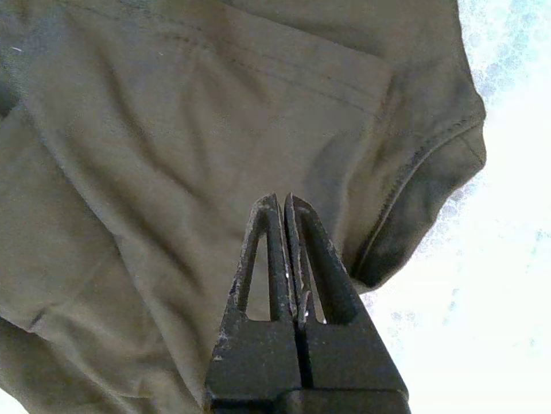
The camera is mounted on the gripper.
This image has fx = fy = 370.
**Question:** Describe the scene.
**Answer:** A crumpled, dark olive-brown piece of fabric with stitched seams fills most of the view. It lies on a bright white surface with a faint bluish pattern, which shows along the right side. A black two-fingered gripper reaches in from the bottom, over the fabric.

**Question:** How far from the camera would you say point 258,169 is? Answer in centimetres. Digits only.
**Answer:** 17.9

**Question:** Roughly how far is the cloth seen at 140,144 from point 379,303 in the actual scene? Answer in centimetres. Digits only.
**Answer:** 14.7

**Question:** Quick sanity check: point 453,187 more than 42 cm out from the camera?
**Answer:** No

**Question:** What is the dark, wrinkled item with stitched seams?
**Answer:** A piece of clothing

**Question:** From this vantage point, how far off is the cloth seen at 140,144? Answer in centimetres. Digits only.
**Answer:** 16.8

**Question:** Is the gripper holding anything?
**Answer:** No, its fingers look closed together with nothing visible between them.

